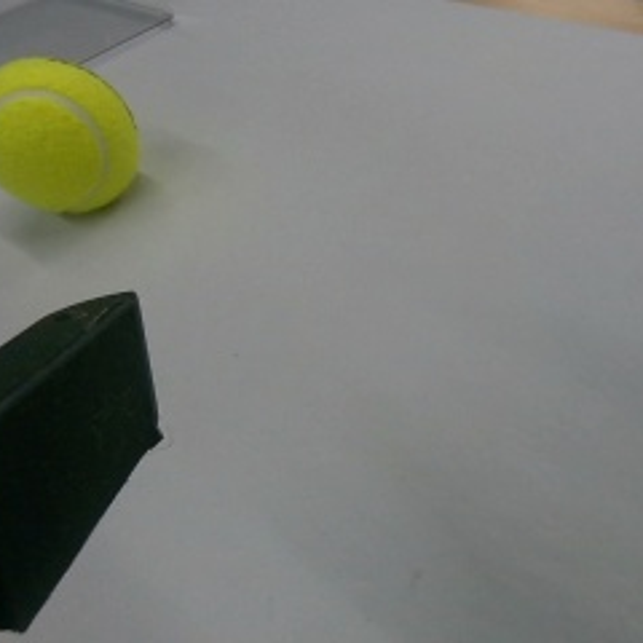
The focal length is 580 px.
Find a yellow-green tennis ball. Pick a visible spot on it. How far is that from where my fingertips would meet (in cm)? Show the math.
Where the fingertips would meet: pixel (443, 366), depth ≈ 11.2 cm
Yellow-green tennis ball: pixel (49, 113), depth ≈ 23.3 cm
Forward = object depth − fingertip depth = 23.3 − 11.2 = 12.1 cm
Right of the fingertips ≈ -14.9 cm
Down from the fingertips ≈ -9.3 cm
Total distance = √(forward² + right² + down²) = √(12.1² + (-14.9)² + (-9.3)²) = 21.3 cm
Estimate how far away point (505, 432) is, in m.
0.179
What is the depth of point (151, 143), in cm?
31.7
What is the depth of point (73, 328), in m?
0.076
